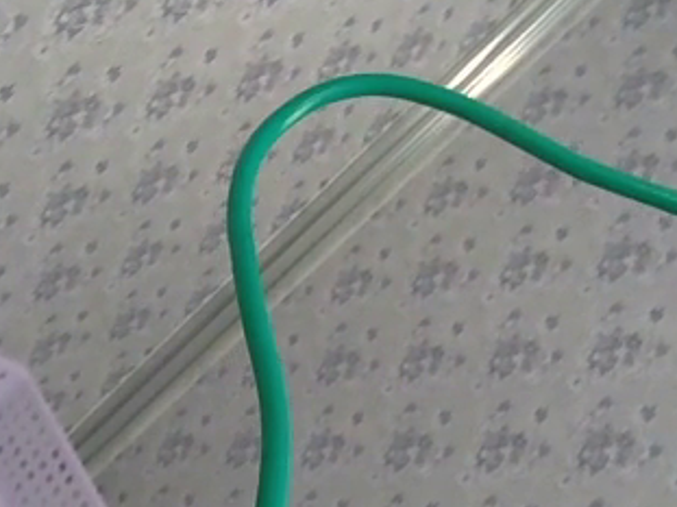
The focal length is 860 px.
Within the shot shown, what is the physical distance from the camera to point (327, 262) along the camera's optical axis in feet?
3.030

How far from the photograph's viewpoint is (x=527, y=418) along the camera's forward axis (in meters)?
0.776

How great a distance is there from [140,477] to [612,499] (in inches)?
19.01

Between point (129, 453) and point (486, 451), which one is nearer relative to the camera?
point (486, 451)

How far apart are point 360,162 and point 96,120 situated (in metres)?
0.316

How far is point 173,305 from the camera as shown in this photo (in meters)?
0.890

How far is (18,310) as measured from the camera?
30.04 inches

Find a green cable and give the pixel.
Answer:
(273, 394)

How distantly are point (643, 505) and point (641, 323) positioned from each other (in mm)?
158

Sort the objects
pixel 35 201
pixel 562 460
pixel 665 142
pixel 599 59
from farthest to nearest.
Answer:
pixel 599 59
pixel 665 142
pixel 562 460
pixel 35 201

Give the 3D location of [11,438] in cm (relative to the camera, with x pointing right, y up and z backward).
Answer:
(-29.6, -16.7, -73.7)

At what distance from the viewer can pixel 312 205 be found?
3.015 feet

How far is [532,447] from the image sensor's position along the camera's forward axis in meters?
0.764

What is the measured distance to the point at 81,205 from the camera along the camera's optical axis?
734 millimetres

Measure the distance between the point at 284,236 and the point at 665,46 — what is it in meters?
0.407

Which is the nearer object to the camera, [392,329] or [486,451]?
[486,451]

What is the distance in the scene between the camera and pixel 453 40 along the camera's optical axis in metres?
0.895

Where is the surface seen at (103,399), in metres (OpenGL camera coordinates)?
(-0.261, -0.161, -0.917)
